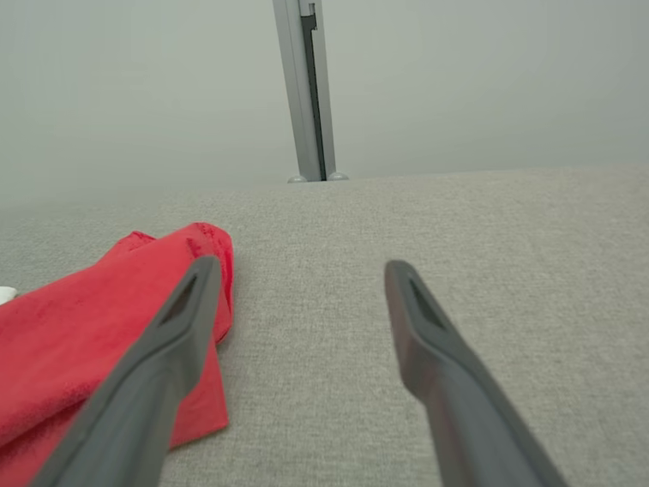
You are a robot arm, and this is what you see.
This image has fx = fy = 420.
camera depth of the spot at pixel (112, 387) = 6.8 centimetres
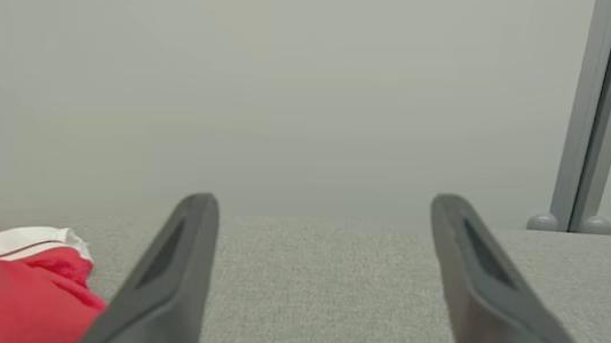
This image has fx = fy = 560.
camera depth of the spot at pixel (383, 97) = 69.3 centimetres
